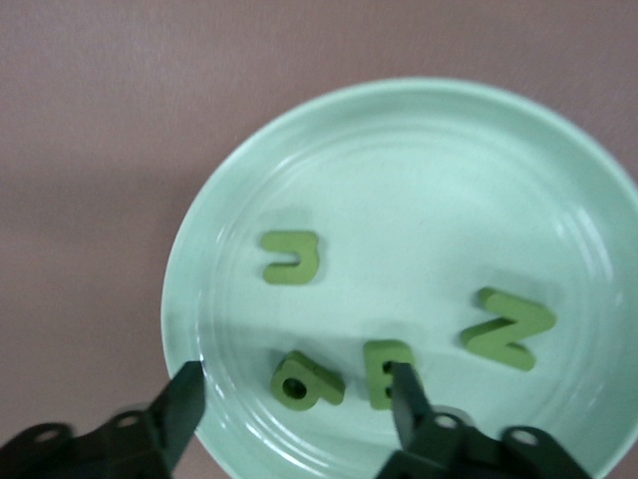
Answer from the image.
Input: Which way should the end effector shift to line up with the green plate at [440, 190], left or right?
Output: Should be right.
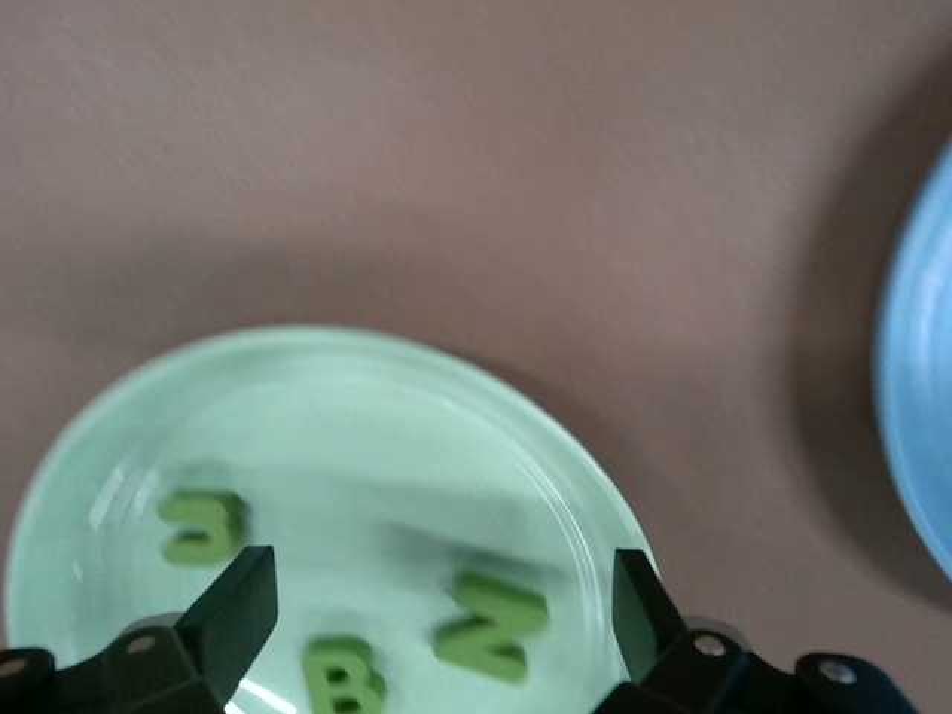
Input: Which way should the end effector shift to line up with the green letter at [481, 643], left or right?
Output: Should be right.
